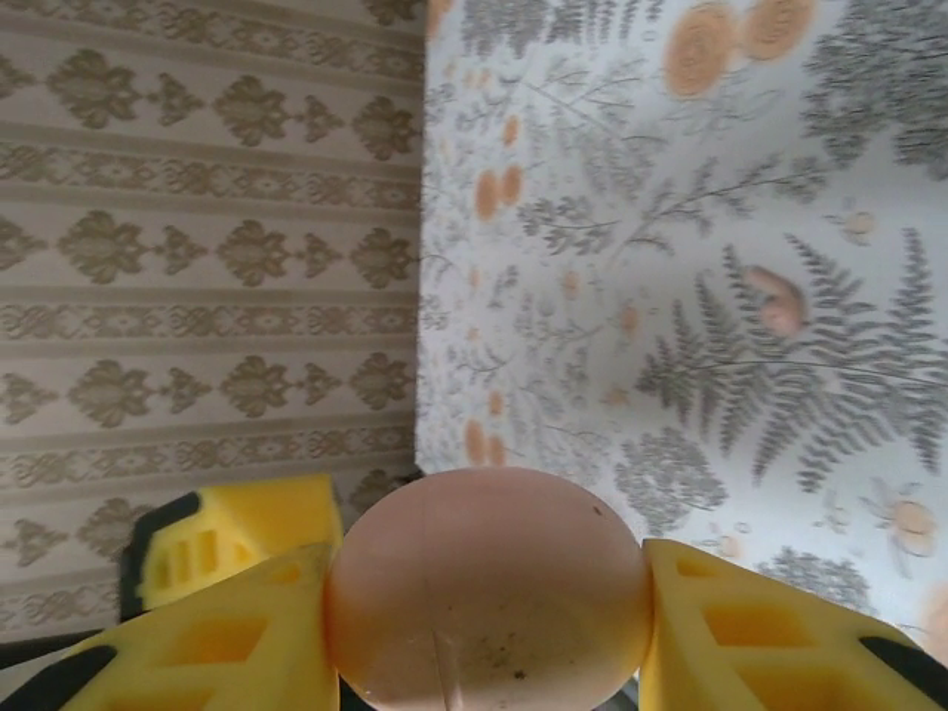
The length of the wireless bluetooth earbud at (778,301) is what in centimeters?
The length of the wireless bluetooth earbud at (778,301) is about 2.8 cm.
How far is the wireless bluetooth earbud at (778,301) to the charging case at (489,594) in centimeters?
The wireless bluetooth earbud at (778,301) and the charging case at (489,594) are 20.1 cm apart.
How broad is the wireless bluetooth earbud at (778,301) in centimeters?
The width across the wireless bluetooth earbud at (778,301) works out to 1.5 cm.
